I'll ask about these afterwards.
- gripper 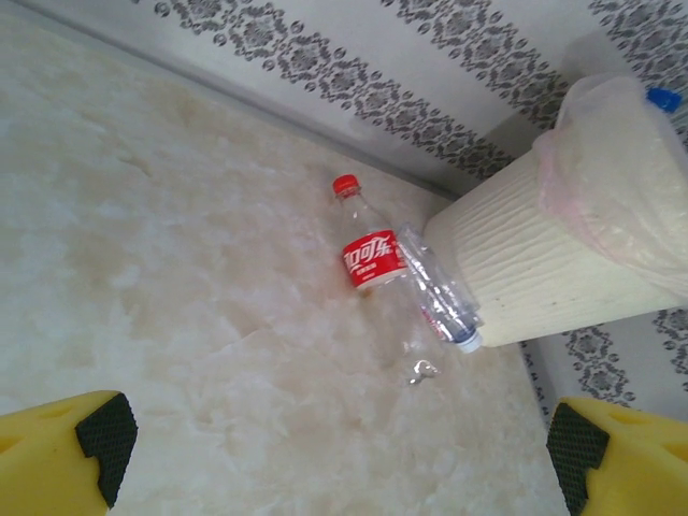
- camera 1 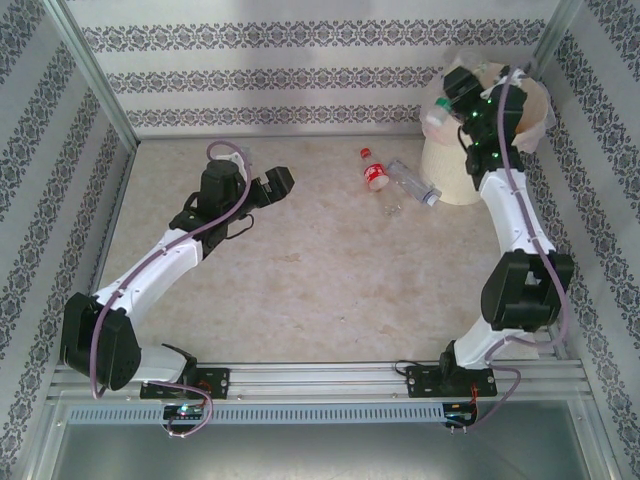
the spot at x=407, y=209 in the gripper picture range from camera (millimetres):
631
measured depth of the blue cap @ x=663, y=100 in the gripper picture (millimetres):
402
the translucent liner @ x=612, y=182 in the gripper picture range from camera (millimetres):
399
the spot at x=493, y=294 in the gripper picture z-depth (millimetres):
526
